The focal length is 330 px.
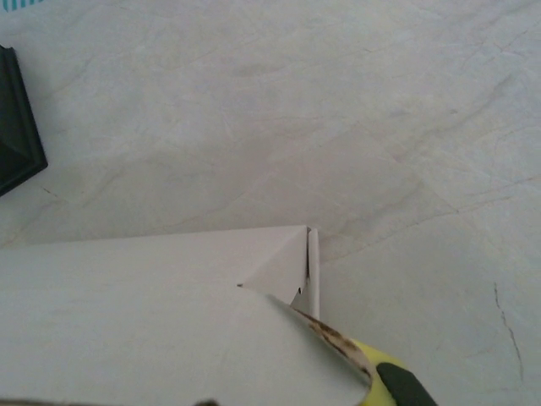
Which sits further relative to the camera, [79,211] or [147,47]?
[147,47]

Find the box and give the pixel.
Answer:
(127, 321)

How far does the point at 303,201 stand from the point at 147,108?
6.27 inches

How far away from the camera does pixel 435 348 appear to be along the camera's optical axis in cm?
16.8

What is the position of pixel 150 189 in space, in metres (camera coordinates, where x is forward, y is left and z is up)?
(0.246, 0.086, 0.011)

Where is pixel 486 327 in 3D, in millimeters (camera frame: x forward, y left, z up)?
(166, -111, -62)

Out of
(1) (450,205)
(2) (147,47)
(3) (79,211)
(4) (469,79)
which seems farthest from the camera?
(2) (147,47)

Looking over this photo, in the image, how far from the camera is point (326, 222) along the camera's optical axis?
0.206 m

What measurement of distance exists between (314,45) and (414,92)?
88mm

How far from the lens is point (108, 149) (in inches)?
10.63

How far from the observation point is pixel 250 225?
217 mm

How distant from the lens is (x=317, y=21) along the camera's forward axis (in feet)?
0.884

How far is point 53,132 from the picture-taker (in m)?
0.293

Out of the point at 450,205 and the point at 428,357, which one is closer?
the point at 428,357

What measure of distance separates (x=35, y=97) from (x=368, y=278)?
1.116 ft

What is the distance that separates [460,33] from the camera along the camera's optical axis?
0.768 ft

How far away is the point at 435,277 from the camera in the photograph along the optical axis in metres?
0.180

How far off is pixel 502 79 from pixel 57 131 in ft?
1.144
